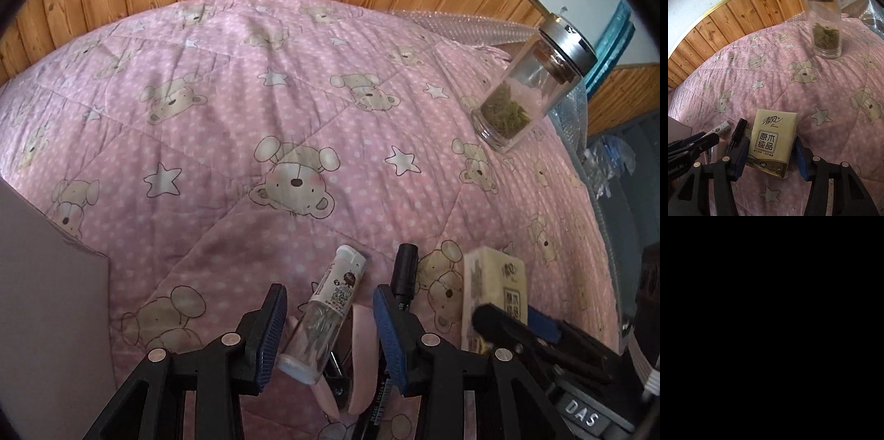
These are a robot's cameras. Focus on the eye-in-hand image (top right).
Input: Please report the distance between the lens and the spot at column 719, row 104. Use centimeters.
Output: 20.4
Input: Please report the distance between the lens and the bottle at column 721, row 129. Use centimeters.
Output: 15.6
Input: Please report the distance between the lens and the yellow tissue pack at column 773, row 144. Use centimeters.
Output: 10.2
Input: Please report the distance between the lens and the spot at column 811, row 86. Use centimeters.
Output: 15.3
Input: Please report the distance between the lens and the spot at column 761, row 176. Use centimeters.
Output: 11.4
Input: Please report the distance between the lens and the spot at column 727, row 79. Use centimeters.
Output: 23.7
